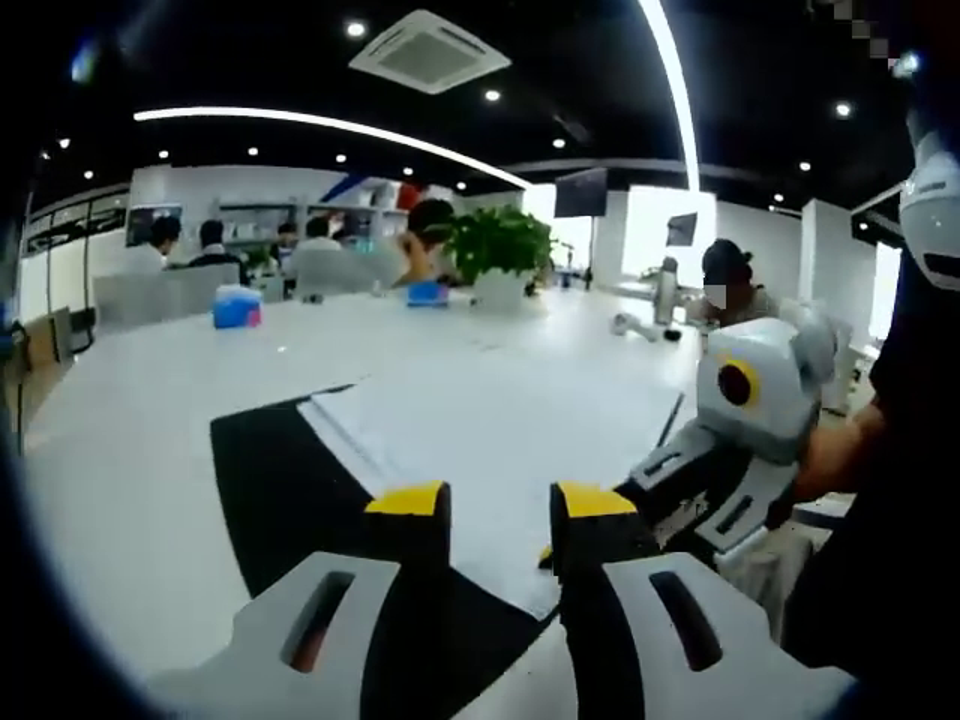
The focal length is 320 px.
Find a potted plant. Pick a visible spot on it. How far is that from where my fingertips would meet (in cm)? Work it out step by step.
Where the fingertips would meet: at (488, 473), depth: about 12.4 cm
Potted plant: at (498, 246), depth: about 77.6 cm
Forward = object depth - fingertip depth = 77.6 - 12.4 = 65.2 cm
Right of the fingertips: about 1.4 cm
Down from the fingertips: about -31.5 cm
Total distance = sqrt(forward^2 + right^2 + down^2) = sqrt(65.2^2 + 1.4^2 + (-31.5)^2) = 72.4 cm
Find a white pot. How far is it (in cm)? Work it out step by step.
Location: (498, 291)
Opposite edges: (473, 288), (524, 292)
Size in pixels = sqrt((524 - 473)^2 + (292 - 288)^2) = 51 px
Physical size: about 14.3 cm
Distance = focal length * physical size / size in pixels = 320 * 14.3 / 51 = 89.7 cm
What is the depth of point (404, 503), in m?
0.085
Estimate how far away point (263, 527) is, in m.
0.132
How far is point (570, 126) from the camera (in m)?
3.509
